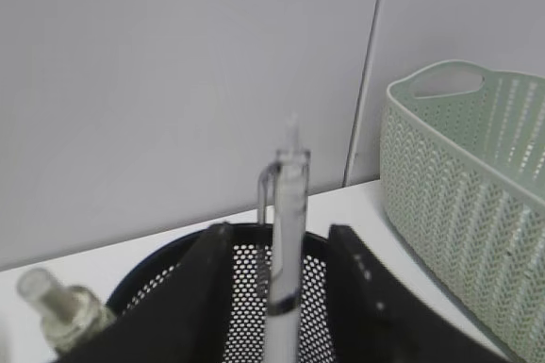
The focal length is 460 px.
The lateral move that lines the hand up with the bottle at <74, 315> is 0.045 metres left.
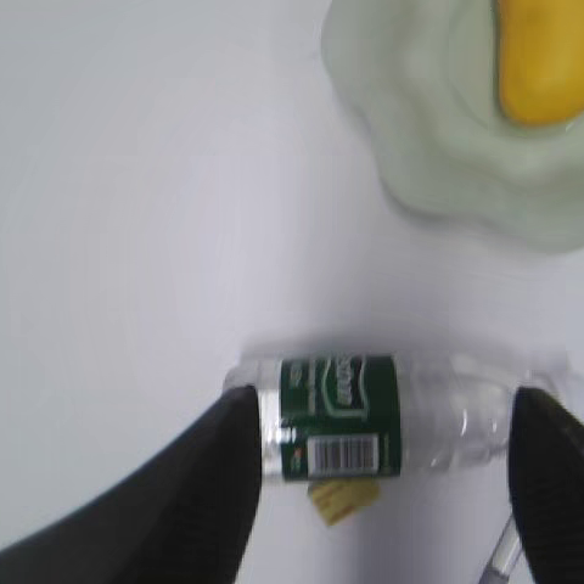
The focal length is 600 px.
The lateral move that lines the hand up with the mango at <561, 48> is 0.082 metres right.
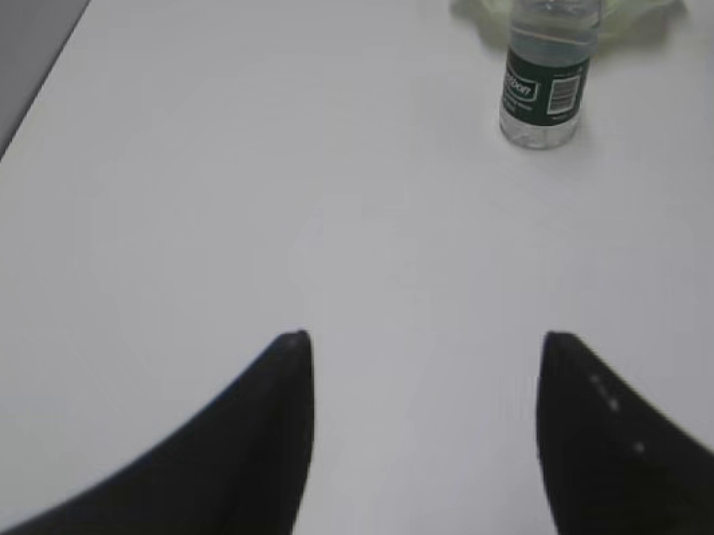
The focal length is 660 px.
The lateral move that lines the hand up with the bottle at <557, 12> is 0.087 metres right.
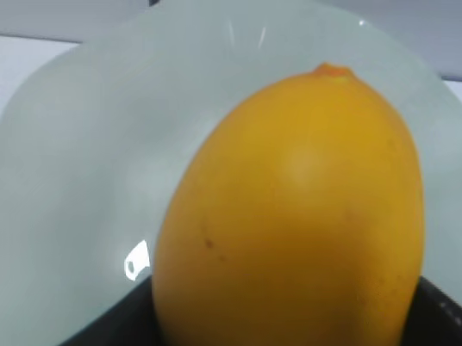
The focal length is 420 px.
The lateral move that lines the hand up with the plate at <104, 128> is 0.074 metres left.
